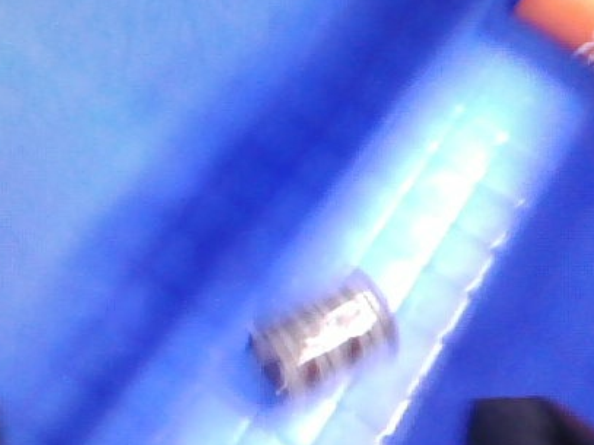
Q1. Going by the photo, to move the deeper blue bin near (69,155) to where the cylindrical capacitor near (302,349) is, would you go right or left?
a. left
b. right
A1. b.

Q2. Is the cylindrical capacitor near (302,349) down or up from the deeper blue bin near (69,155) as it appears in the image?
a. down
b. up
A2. a.

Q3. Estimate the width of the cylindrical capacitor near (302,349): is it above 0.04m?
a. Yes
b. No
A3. b.

